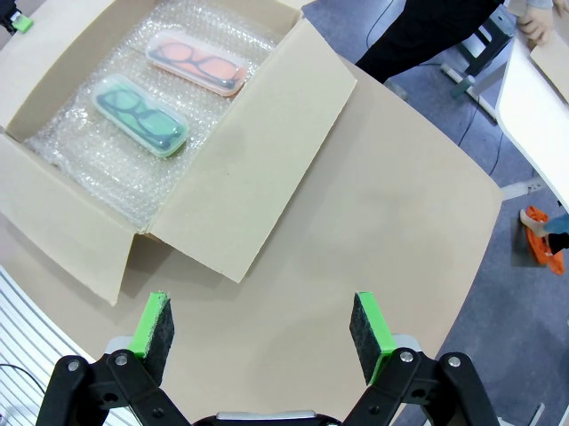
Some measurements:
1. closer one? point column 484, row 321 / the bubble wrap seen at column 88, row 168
the bubble wrap seen at column 88, row 168
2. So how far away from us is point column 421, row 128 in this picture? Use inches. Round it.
19 inches
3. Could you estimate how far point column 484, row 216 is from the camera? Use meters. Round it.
0.49 meters
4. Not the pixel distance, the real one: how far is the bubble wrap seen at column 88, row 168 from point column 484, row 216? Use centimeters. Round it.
63 centimeters
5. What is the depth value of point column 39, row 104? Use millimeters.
343 millimeters
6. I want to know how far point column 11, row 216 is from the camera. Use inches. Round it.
13 inches
